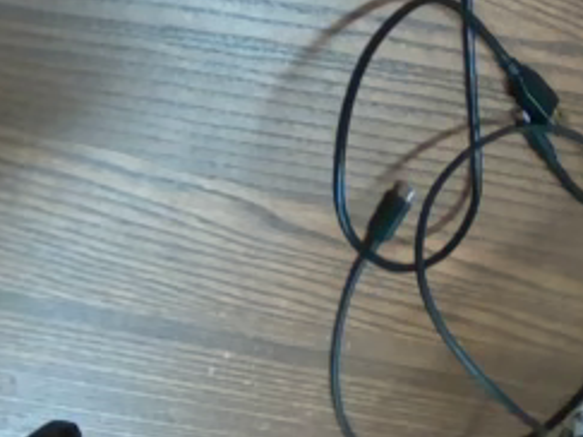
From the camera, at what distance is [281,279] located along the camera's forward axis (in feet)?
1.287

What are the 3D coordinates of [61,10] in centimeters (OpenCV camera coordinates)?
(-9.6, -8.7, 32.8)

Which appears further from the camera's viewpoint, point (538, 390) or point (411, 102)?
point (538, 390)

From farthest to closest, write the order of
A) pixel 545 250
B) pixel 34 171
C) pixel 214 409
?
pixel 545 250
pixel 214 409
pixel 34 171

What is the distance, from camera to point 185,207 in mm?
368

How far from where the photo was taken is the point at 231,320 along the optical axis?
391 millimetres

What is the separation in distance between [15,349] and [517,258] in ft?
0.858

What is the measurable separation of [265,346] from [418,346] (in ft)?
0.285

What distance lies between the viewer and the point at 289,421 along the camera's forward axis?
0.417m

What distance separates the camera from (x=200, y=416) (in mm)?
402

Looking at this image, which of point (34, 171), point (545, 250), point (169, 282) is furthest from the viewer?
point (545, 250)

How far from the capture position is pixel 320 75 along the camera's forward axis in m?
0.367

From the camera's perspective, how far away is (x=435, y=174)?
0.398m

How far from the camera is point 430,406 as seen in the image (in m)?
0.440

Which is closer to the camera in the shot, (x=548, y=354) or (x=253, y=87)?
(x=253, y=87)

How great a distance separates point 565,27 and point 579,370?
20.6cm

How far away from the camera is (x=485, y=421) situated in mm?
455

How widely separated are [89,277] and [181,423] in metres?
0.092

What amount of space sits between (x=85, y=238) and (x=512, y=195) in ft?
0.724

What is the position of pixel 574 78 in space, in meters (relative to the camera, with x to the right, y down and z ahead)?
(0.151, -0.075, 0.405)

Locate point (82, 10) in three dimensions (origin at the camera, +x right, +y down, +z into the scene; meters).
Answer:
(-0.087, -0.088, 0.331)

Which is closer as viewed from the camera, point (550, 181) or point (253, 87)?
point (253, 87)

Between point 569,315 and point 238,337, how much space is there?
19.7 centimetres
